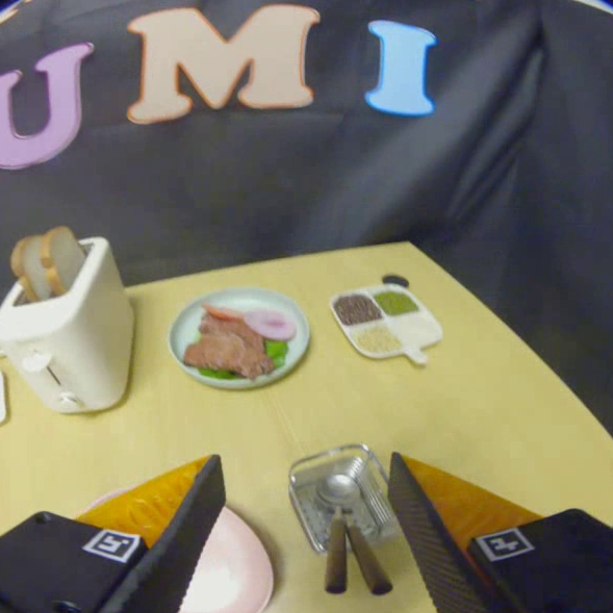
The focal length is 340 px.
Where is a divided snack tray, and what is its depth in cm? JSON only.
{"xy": [386, 335], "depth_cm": 50.2}
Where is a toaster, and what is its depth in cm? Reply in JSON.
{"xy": [62, 335], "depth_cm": 26.8}
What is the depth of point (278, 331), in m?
0.472
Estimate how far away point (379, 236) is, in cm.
75.5
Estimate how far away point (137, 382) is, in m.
0.406
